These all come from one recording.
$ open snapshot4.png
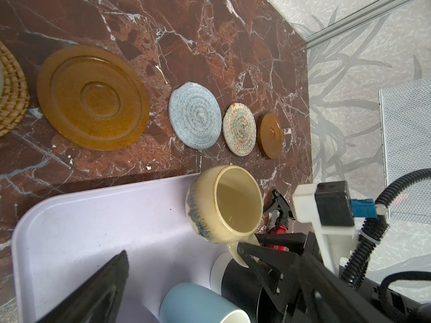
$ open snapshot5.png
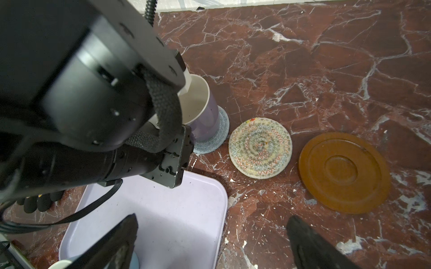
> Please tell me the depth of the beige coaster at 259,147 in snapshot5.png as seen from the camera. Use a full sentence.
Looking through the camera, the beige coaster at 259,147 in snapshot5.png is about 268 millimetres away.
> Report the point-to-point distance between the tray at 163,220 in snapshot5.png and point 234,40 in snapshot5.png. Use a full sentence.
The actual distance between the tray at 163,220 in snapshot5.png and point 234,40 in snapshot5.png is close to 406 millimetres.
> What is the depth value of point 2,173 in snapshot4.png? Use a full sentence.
In camera coordinates, point 2,173 in snapshot4.png has a depth of 159 millimetres.
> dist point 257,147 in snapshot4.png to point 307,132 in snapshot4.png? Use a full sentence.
The 3D distance between point 257,147 in snapshot4.png and point 307,132 in snapshot4.png comes to 325 millimetres.
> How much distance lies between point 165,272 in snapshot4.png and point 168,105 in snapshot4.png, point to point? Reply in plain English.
Straight-line distance, point 165,272 in snapshot4.png to point 168,105 in snapshot4.png: 230 millimetres.
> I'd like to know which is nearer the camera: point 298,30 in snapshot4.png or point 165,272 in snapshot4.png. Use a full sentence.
Of point 298,30 in snapshot4.png and point 165,272 in snapshot4.png, the lower depth value goes to point 165,272 in snapshot4.png.
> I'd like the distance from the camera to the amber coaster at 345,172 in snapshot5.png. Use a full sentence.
Seen from the camera, the amber coaster at 345,172 in snapshot5.png lies at a depth of 222 millimetres.
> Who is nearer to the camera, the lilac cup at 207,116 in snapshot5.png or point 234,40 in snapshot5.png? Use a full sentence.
Looking at the lilac cup at 207,116 in snapshot5.png and point 234,40 in snapshot5.png, the camera sits closer to the lilac cup at 207,116 in snapshot5.png.
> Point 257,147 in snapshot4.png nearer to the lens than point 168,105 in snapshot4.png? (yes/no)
no
